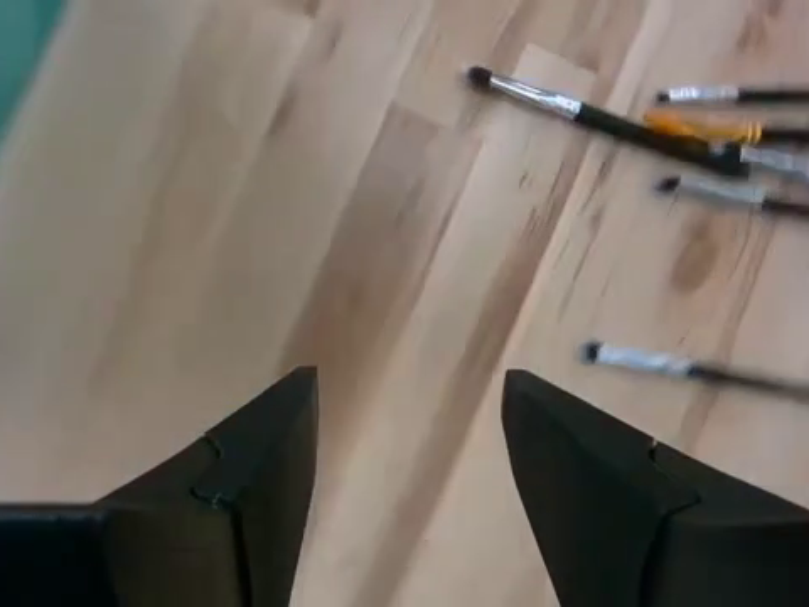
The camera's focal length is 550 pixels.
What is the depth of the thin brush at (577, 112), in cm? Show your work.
Physical size ≈ 13.5 cm
Edge pixels: (466, 75), (745, 168)
Size in the image = √((745 - 466)² + (168 - 75)²) = 294 px
Depth = focal length × physical size / size in the image = 550 × 13.5 / 294 = 25.3 cm
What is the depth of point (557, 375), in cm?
24.3
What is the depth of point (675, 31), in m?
0.25
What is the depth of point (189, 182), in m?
0.23
